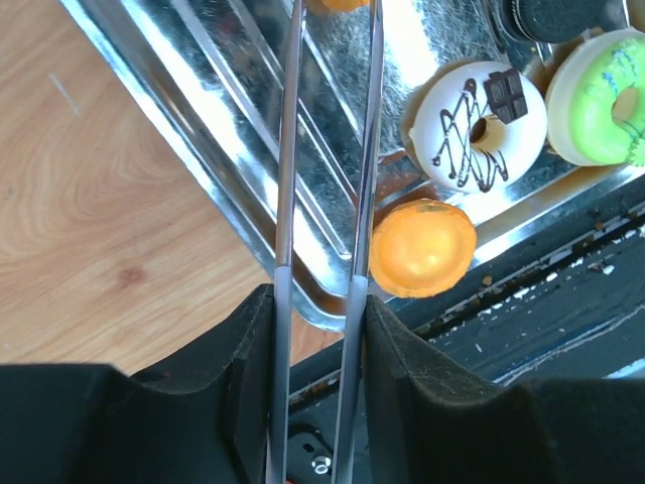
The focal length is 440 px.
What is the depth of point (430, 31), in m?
0.220
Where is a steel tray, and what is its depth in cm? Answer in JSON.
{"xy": [190, 52], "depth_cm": 21.1}
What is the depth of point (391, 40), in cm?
22.0
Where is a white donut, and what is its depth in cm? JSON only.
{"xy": [476, 166], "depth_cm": 22.2}
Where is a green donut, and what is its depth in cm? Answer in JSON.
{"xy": [639, 65], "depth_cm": 20.7}
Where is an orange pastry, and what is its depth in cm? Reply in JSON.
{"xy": [425, 237], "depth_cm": 23.9}
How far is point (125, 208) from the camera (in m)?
0.242
